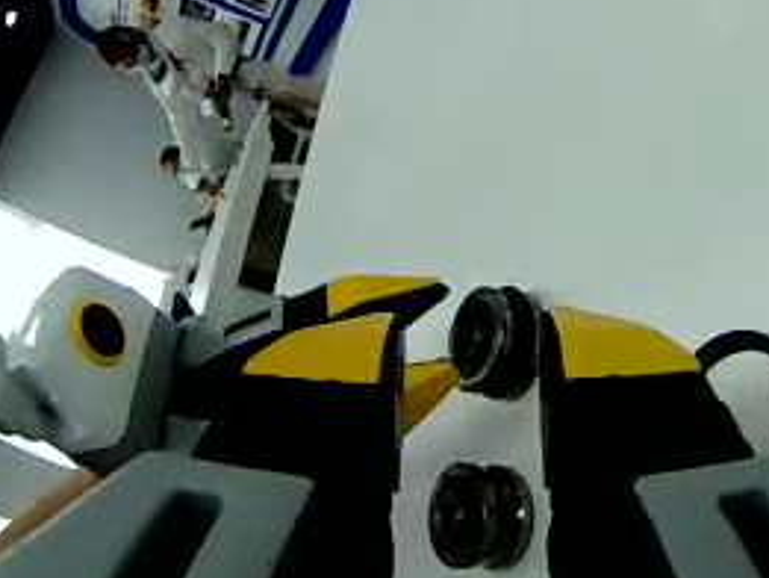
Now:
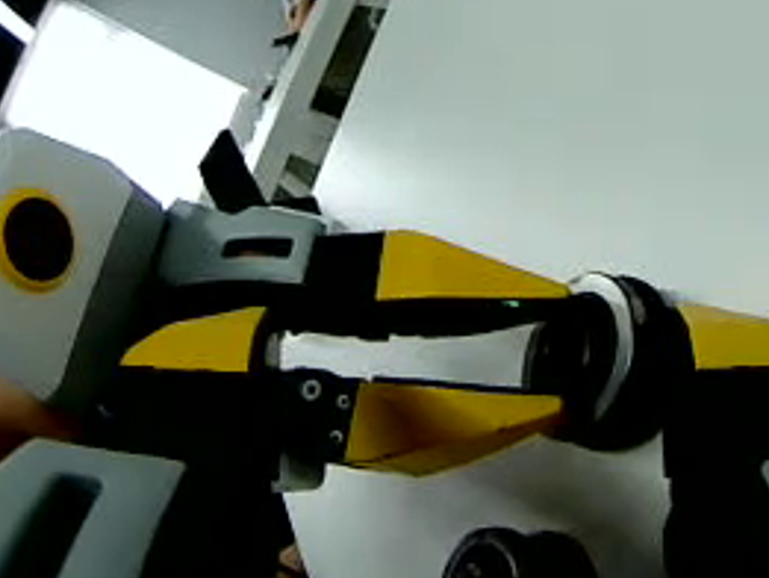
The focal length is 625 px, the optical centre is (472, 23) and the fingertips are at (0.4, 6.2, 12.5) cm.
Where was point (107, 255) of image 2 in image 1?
[147, 343]
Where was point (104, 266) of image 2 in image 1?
[146, 352]
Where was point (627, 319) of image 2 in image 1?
[504, 313]
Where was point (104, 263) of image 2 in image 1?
[146, 349]
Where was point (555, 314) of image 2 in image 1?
[465, 311]
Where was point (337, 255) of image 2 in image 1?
[300, 306]
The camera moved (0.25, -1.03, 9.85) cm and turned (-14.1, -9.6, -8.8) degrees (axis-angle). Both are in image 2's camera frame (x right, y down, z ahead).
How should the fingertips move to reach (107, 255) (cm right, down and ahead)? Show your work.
Match in image 1: (147, 343)
Lens distortion: too large to triangulate
Depth by eye ~ 14.4 cm
Right of the camera ~ -10.2 cm
Down from the camera ~ 6.4 cm
From the fingertips = (right, down, depth) - fingertips = (-10.2, 6.4, 14.4) - (0.4, 6.2, 12.5) = (-10.6, 0.2, 1.9) cm
If I closed now, would that point be between the fingertips? no
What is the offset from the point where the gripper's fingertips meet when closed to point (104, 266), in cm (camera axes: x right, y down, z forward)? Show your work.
Match in image 1: (146, 352)
Lens distortion: too large to triangulate
Depth by eye ~ 14.2 cm
Right of the camera ~ -10.2 cm
Down from the camera ~ 6.7 cm
From the fingertips = (right, down, depth) - fingertips = (-10.2, 6.7, 14.2) - (0.4, 6.2, 12.5) = (-10.6, 0.5, 1.7) cm
If I closed now, would that point be between the fingertips? no
